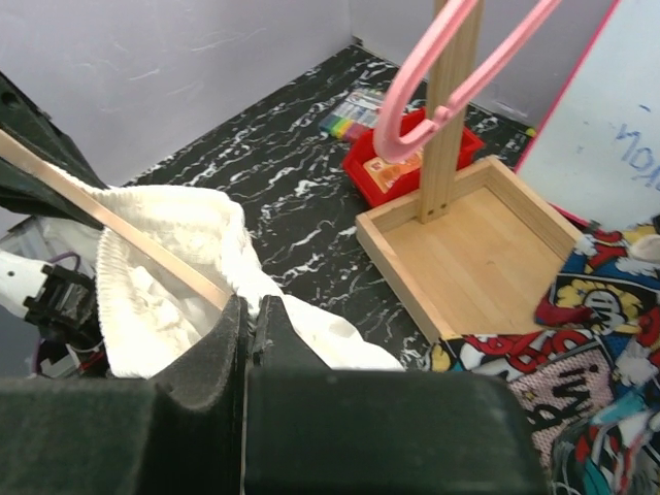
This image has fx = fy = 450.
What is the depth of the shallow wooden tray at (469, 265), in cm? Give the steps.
Physical size ≈ 24.5 cm
Opposite edges: (397, 295), (564, 218)
Size in the image = √((564 − 397)² + (295 − 218)²) = 184 px
Distance from the camera = focal length × physical size / size in the image = 450 × 24.5 / 184 = 59.9 cm
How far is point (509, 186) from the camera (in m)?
0.646
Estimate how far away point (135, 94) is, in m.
0.803
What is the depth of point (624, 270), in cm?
53.5
